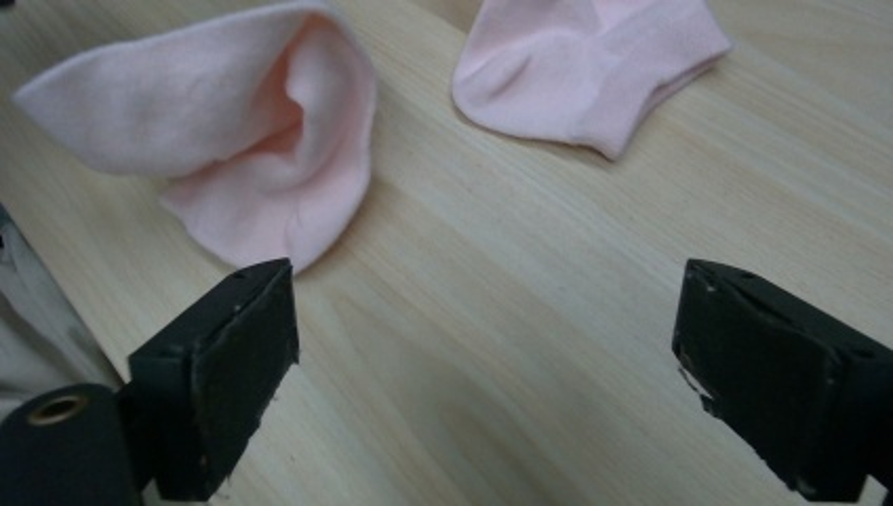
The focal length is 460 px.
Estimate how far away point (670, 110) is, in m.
0.163
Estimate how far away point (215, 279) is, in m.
0.155
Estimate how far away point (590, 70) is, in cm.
16.7
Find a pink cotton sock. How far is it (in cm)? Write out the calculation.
Pixel: (571, 64)
Endpoints: (453, 80), (689, 80)
Apparent size = 689 - 453 = 236 px
Real size ≈ 8.6 cm
Depth = focal length × real size / apparent size = 460 × 8.6 / 236 = 16.8 cm
